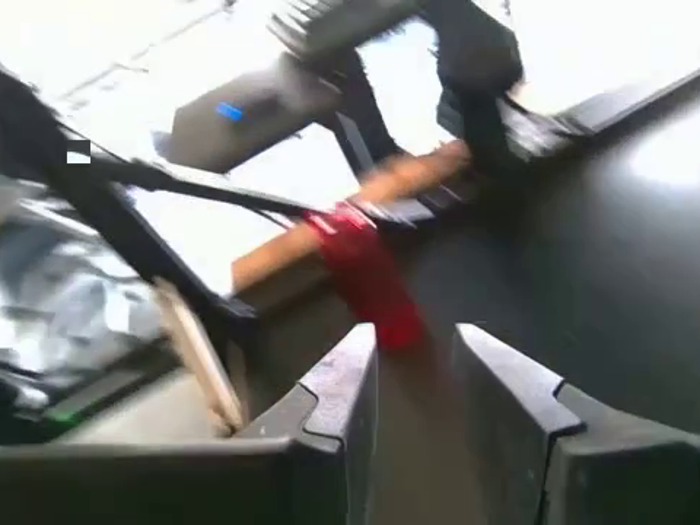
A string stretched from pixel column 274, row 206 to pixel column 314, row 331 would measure 0.131 metres.
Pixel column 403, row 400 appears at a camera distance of 0.377 metres.
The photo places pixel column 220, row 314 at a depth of 0.499 metres.
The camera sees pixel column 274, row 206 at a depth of 0.458 metres.
